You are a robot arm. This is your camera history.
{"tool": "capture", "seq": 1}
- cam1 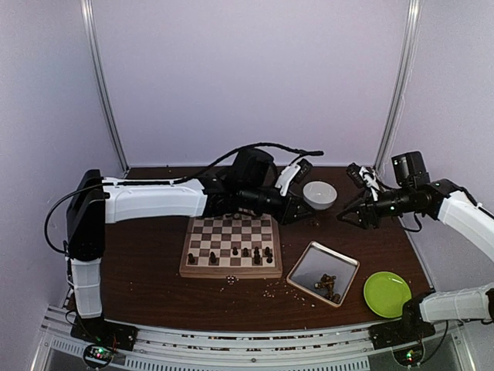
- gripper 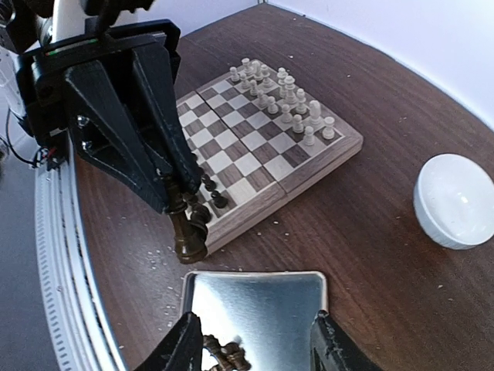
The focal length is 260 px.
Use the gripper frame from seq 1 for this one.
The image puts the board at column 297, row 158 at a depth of 35.0 centimetres.
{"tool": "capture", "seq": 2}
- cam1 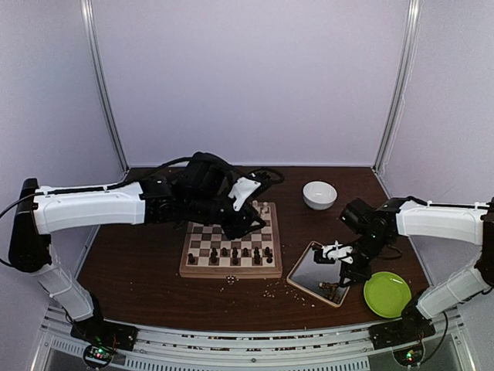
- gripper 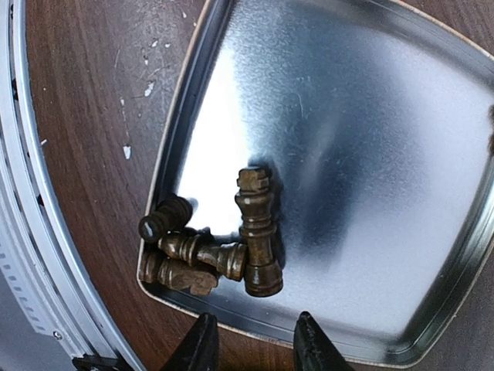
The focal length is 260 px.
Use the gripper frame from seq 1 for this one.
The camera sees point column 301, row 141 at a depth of 36.3 centimetres.
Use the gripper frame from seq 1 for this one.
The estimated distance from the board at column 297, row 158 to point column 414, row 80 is 32.9 centimetres.
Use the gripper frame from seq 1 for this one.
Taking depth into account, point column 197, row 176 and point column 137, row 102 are 5.0 centimetres apart.
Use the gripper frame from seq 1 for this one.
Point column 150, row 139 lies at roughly 12.0 centimetres from the camera.
